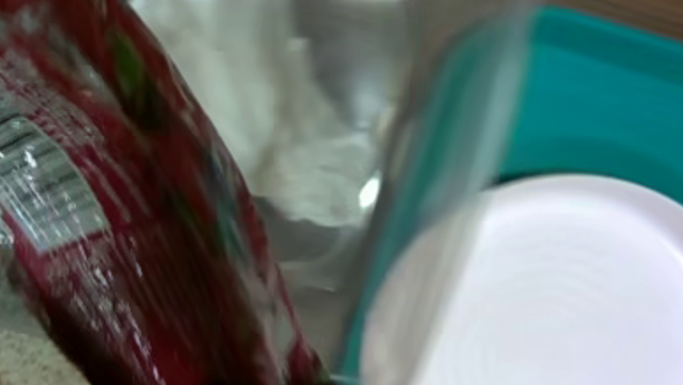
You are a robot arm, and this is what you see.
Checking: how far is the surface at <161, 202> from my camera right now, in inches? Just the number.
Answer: 3.8
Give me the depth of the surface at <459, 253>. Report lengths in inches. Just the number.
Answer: 10.9
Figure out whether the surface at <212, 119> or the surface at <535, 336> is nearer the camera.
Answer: surface at <212, 119>
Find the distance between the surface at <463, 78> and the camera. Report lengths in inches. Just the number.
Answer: 11.1
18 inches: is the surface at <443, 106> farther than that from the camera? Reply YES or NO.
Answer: NO.
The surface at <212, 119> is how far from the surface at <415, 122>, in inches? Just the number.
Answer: 3.9
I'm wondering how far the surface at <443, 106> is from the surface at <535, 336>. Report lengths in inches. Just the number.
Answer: 4.8
